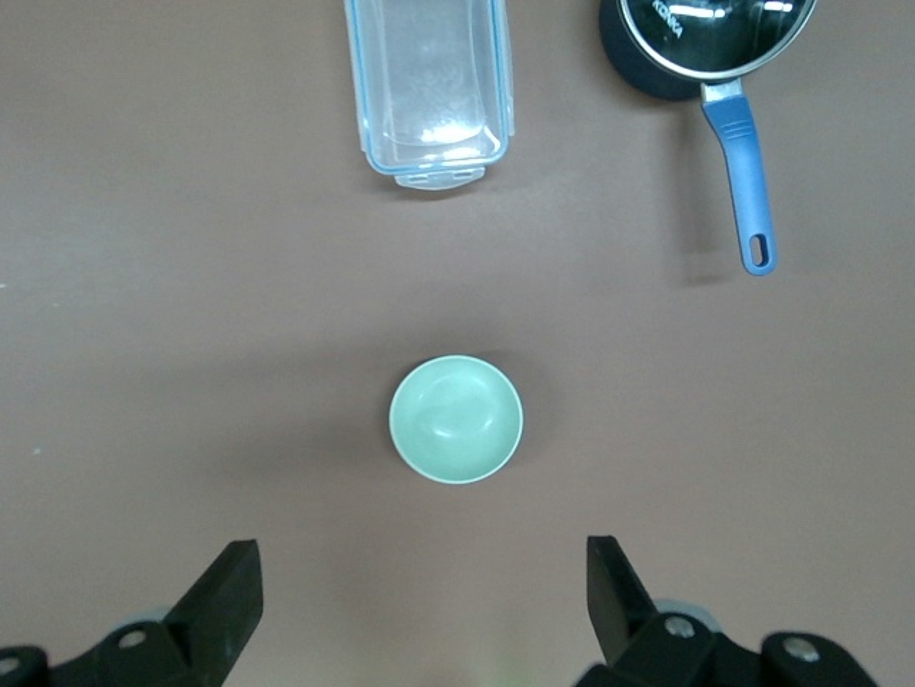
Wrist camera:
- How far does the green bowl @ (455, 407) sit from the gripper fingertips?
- 0.434 m.
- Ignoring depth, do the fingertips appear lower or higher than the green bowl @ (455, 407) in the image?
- Lower.
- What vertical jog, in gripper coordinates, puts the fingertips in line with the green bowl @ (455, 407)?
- 0.056 m down.
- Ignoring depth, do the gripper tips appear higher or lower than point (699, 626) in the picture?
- Higher.
